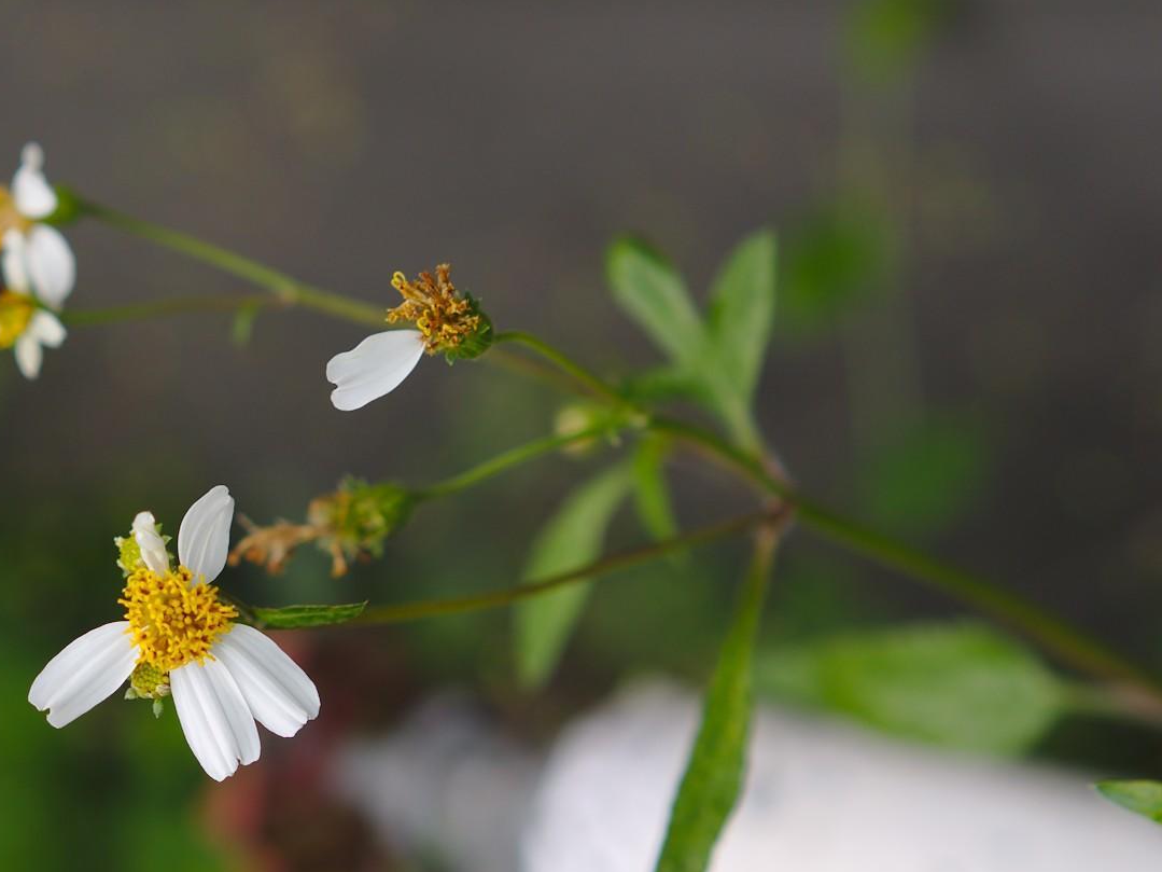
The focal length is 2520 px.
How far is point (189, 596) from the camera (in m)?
0.254
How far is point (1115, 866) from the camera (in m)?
0.366
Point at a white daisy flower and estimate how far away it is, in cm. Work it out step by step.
Location: (183, 647)
Edge pixels: (117, 543), (277, 734)
Size in the image = sqrt((277 - 117)^2 + (734 - 543)^2) = 249 px
Actual size: about 2.5 cm
Depth = focal length * actual size / size in the image = 2520 * 2.5 / 249 = 25.3 cm
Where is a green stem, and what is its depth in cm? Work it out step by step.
Location: (557, 582)
Edge pixels: (335, 625), (769, 518)
Size in the image = sqrt((769 - 335)^2 + (625 - 518)^2) = 447 px
Actual size: about 4.6 cm
Depth = focal length * actual size / size in the image = 2520 * 4.6 / 447 = 25.9 cm
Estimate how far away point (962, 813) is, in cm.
37.8
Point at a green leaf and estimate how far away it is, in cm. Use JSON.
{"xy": [703, 779], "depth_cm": 28.2}
